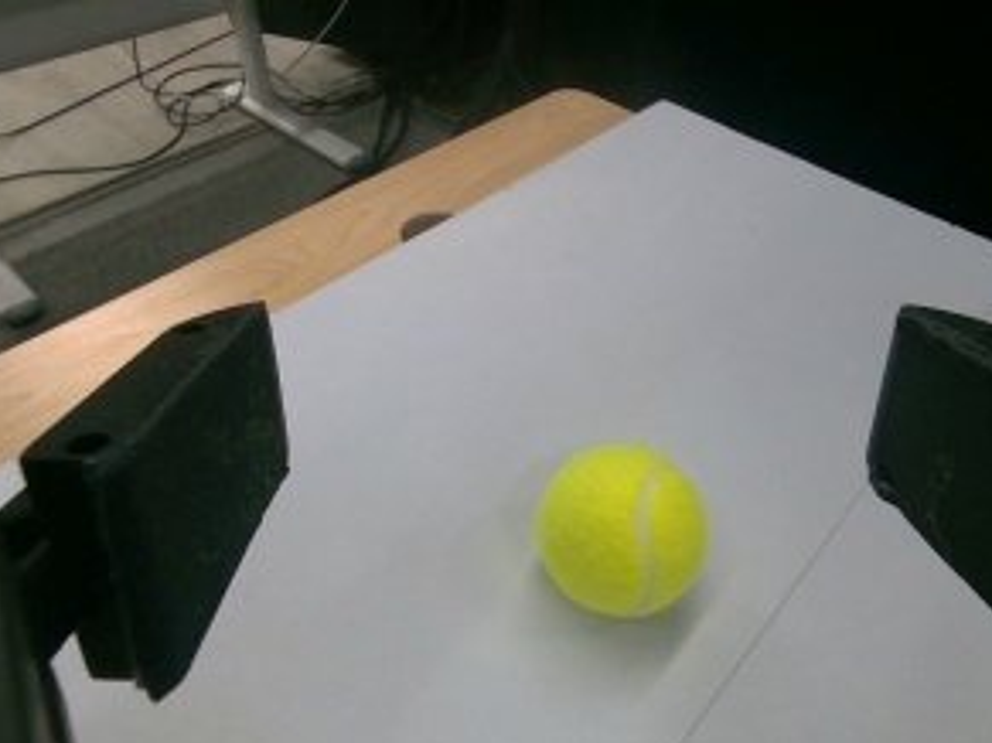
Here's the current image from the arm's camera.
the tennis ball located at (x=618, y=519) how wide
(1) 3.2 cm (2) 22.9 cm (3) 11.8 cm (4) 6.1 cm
(4) 6.1 cm
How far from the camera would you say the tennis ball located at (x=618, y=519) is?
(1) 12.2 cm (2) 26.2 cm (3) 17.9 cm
(2) 26.2 cm
